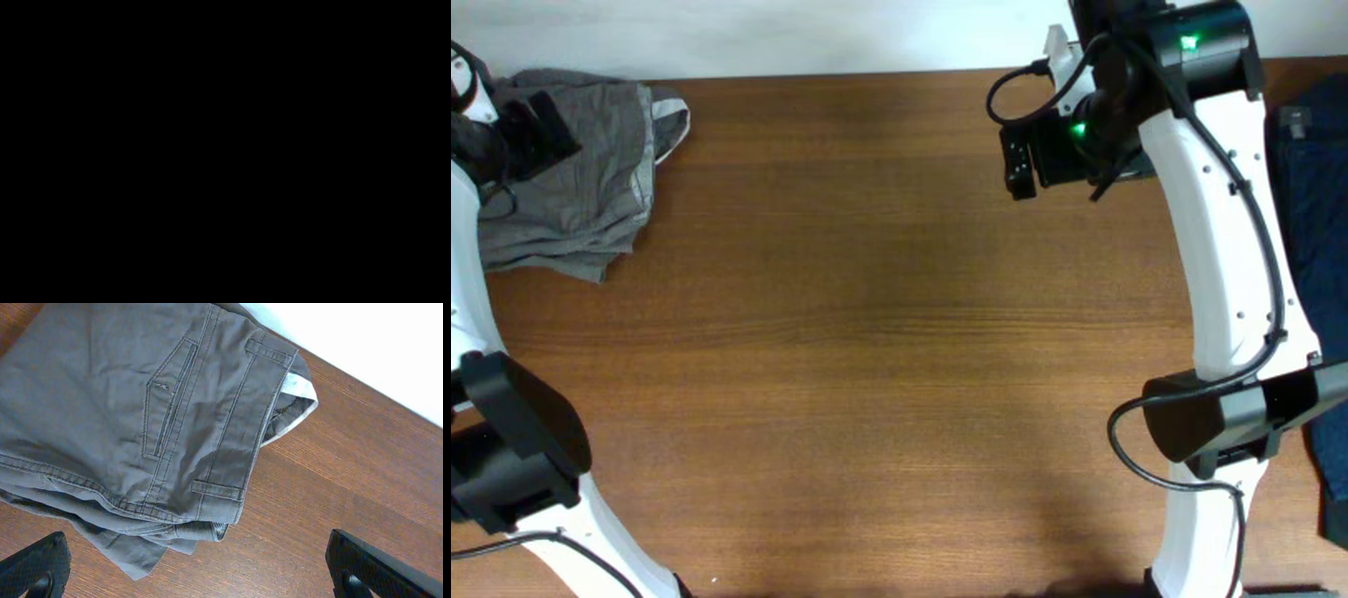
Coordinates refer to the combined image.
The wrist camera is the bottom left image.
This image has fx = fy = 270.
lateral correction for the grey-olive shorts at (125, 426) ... left
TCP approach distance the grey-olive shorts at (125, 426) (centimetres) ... 16.6
